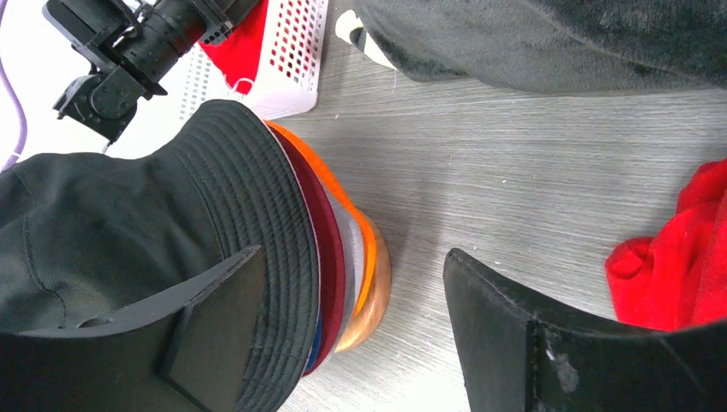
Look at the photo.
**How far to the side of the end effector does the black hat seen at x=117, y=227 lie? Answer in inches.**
Should be 4.9 inches left.

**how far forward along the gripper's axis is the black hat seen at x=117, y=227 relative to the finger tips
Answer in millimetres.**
36 millimetres along the approach axis.

